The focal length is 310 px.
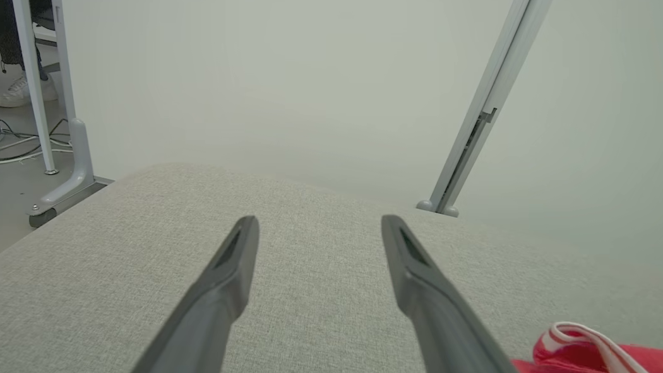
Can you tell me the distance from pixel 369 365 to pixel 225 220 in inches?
8.09

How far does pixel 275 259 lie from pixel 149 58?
0.628 meters

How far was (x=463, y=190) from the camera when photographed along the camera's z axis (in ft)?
2.513

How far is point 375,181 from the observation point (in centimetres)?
76.3

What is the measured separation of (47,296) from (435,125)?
67.8 centimetres

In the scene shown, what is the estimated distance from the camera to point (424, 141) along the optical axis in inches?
27.89

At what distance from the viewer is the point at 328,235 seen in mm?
347

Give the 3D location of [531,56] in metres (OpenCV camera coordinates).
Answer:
(0.391, -0.255, 0.601)

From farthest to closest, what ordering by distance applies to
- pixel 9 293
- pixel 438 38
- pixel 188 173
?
pixel 438 38 > pixel 188 173 > pixel 9 293

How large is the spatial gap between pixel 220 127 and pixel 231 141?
0.041 meters

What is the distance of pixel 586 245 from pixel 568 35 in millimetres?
538

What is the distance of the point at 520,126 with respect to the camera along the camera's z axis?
0.676 m

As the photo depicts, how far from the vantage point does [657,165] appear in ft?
2.221

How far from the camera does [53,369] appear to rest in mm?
170

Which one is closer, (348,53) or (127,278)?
(127,278)

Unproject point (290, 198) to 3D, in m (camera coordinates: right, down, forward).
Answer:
(-0.055, 0.017, 0.417)

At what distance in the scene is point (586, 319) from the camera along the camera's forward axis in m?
0.301

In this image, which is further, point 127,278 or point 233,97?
point 233,97

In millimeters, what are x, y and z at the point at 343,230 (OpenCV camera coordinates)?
(13, 52, 363)

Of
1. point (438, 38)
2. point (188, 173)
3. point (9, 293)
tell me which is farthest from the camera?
point (438, 38)

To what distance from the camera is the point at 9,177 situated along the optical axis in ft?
3.197

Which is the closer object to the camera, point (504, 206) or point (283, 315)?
point (283, 315)
